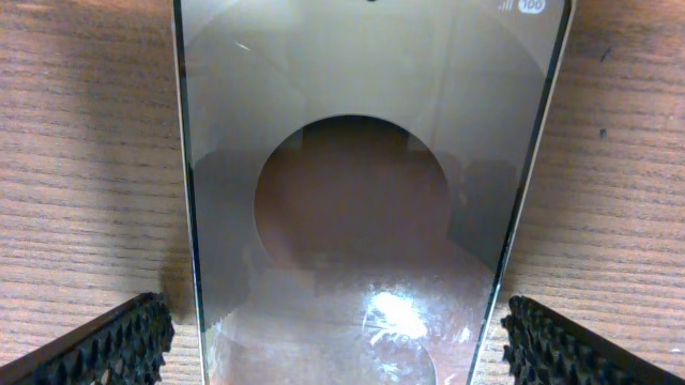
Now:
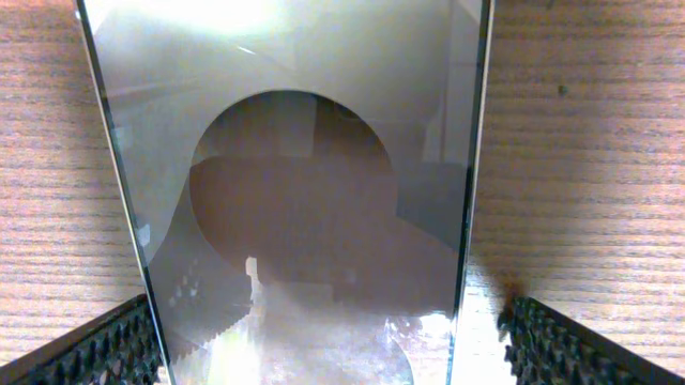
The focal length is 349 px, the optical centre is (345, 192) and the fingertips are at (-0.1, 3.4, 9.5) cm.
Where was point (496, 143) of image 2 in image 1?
[538, 176]
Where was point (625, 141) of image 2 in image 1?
[649, 183]
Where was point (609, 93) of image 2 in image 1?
[642, 139]
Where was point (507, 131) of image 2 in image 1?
[550, 165]
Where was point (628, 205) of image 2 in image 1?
[644, 238]
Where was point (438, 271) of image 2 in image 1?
[475, 285]
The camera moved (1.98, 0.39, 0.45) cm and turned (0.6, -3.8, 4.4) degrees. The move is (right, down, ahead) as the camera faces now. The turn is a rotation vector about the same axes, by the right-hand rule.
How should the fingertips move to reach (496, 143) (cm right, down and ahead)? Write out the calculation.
Match in image 1: (538, 176)
Lens distortion: small
With the camera's turn undone = (538, 176) rotated by (-0.6, 3.8, -4.4) degrees = (567, 163)
Parallax in x = 567 - 496 = 71 px
Pixels from centre = 567 - 345 = 222 px
Depth = (focal length · move right - pixels from centre · move ahead) / parallax = (349 · 1.98 - 222 · 0.45) / 71 = (691.02 - 99.9) / 71 = 591.12 / 71 = 8.3 cm
Right of the camera = (x - centre x) · depth / focal length = (496 - 345) · 8.3 / 349 = 3.6 cm
Down from the camera = (y - centre y) · depth / focal length = (143 - 192) · 8.3 / 349 = -1.2 cm
From the fingertips = (right, down, depth) - fingertips = (3.6, -1.2, 8.3) - (-0.1, 3.4, 9.5) = (3.7, -4.6, -1.2) cm
Between the fingers? no
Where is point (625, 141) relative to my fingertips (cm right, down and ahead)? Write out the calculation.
Match in image 1: (649, 183)
Lens distortion: small
With the camera's turn undone = (649, 183) rotated by (-0.6, 3.8, -4.4) degrees = (690, 161)
Parallax in x = 690 - 625 = 65 px
Pixels from centre = 690 - 345 = 345 px
Depth = (focal length · move right - pixels from centre · move ahead) / parallax = (349 · 1.98 - 345 · 0.45) / 65 = (691.02 - 155.25) / 65 = 535.77 / 65 = 8.2 cm
Right of the camera = (x - centre x) · depth / focal length = (625 - 345) · 8.2 / 349 = 6.6 cm
Down from the camera = (y - centre y) · depth / focal length = (141 - 192) · 8.2 / 349 = -1.2 cm
From the fingertips = (right, down, depth) - fingertips = (6.6, -1.2, 8.2) - (-0.1, 3.4, 9.5) = (6.7, -4.6, -1.3) cm
Between the fingers? no
